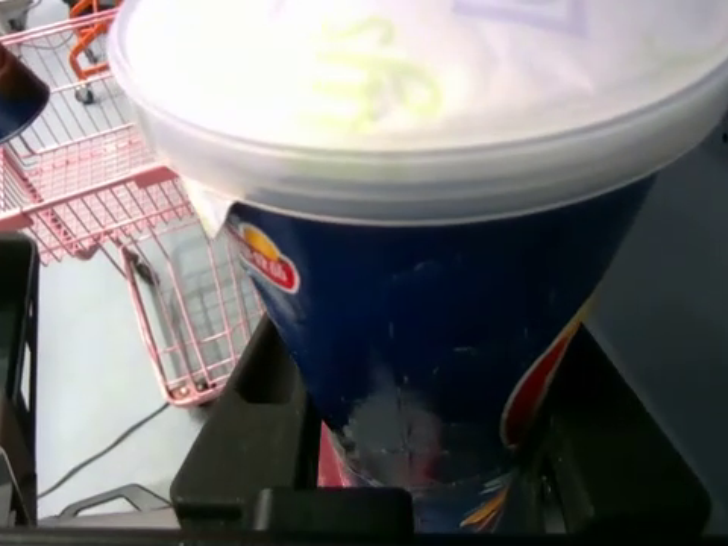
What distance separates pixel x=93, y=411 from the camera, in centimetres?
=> 119.0 cm
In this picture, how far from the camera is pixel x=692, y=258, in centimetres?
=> 27.8 cm
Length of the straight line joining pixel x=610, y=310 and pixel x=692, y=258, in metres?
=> 0.064 m
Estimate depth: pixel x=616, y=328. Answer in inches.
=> 10.0 in
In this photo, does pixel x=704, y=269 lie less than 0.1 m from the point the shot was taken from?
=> Nope
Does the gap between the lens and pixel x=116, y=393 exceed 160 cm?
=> Nope
